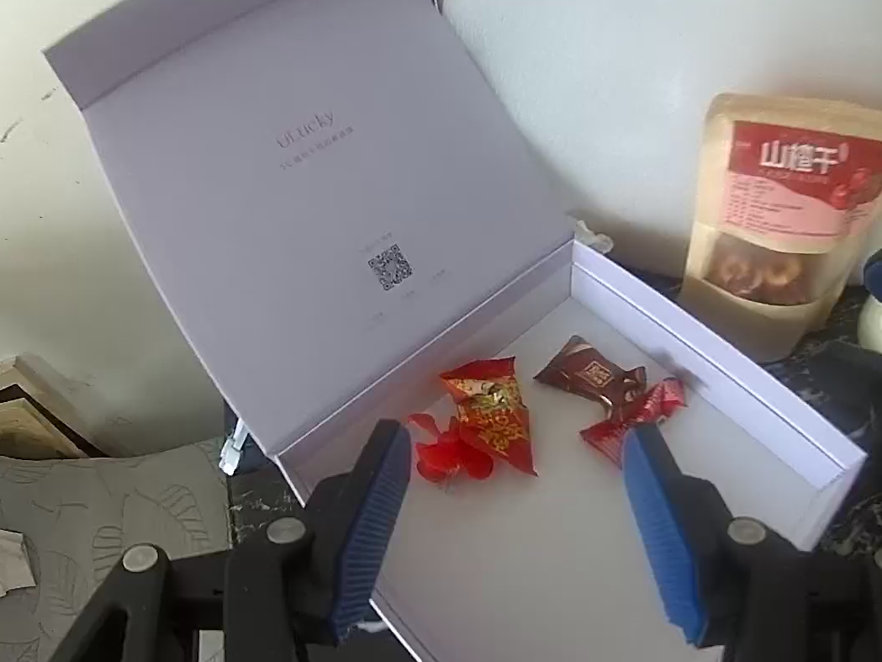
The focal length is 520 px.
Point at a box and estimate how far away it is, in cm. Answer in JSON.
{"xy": [281, 105], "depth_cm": 24.9}
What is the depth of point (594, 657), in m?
0.214
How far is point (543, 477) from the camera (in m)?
0.281
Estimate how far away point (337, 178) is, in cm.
26.0
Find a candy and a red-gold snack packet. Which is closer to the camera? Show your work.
Candy: pixel (579, 371), depth: about 31.1 cm
Red-gold snack packet: pixel (495, 420), depth: about 27.5 cm
Compare the depths: 27.5 < 31.1
Closer: red-gold snack packet
